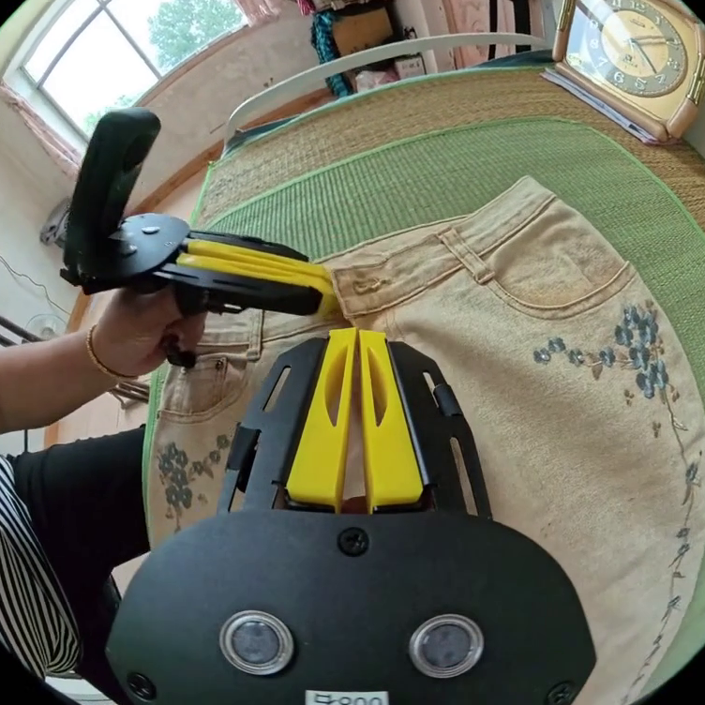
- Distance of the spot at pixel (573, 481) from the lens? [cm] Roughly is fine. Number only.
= 12
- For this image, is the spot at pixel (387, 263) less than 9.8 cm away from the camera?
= no
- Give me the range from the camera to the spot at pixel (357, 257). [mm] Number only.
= 229
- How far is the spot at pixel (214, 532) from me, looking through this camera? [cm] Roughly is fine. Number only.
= 5
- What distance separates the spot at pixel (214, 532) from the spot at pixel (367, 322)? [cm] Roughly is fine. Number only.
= 17
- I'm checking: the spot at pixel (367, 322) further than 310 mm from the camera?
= no
